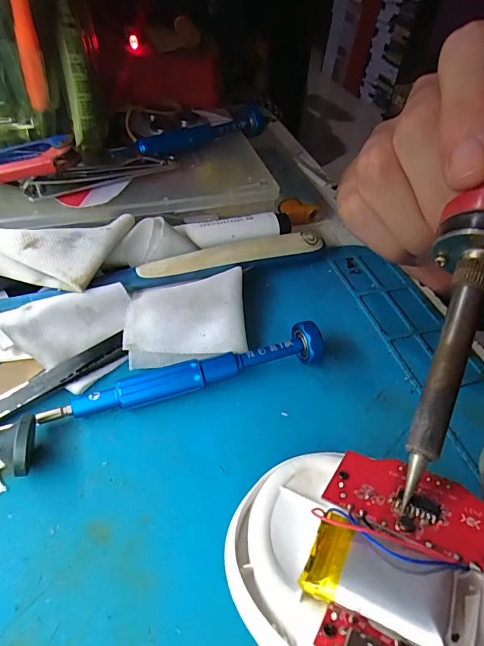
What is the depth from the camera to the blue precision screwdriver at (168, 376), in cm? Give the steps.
Opposite edges: (40, 423), (322, 336)
Actual size across the view ≈ 10.8 cm
Size in pixels = √((322 - 40)² + (423 - 336)²) = 295 px
Focal length ≈ 400 px
Depth = focal length · actual size / size in pixels = 400 · 10.8 / 295 = 14.6 cm
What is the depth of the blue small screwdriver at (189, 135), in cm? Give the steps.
Opposite edges: (116, 158), (267, 118)
Actual size across the view ≈ 8.6 cm
Size in pixels = √((267 - 116)² + (158 - 118)²) = 156 px
Depth = focal length · actual size / size in pixels = 400 · 8.6 / 156 = 22.1 cm
